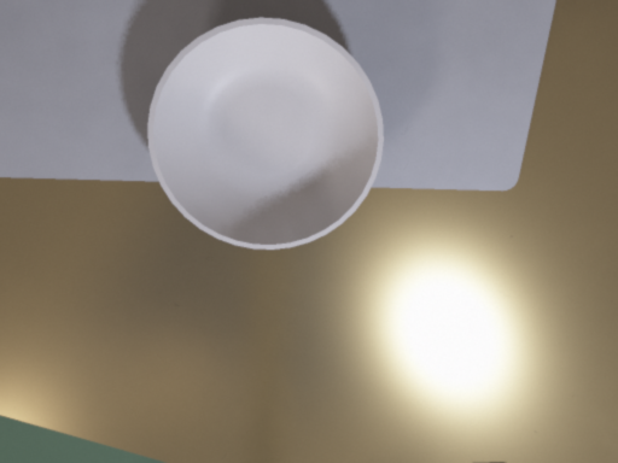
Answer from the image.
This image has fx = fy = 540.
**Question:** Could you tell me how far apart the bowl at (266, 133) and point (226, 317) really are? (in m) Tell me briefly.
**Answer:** Straight line: 0.134 m.

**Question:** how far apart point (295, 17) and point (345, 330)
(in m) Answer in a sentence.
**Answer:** The distance is about 0.209 m.

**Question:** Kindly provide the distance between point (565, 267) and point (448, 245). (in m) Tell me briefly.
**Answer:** Just about 0.085 m.

